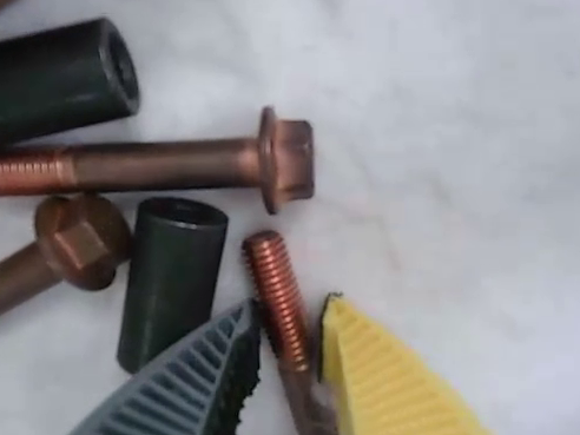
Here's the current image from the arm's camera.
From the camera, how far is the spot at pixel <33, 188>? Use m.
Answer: About 0.104 metres.
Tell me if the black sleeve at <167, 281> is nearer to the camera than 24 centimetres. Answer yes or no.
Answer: Yes.
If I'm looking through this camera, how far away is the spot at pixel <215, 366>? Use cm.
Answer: About 10.4 centimetres.
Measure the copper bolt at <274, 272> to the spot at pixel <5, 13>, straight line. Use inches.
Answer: About 3.0 inches.
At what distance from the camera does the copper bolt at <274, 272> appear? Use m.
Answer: About 0.112 metres.
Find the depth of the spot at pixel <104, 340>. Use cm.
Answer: About 12.3 centimetres.
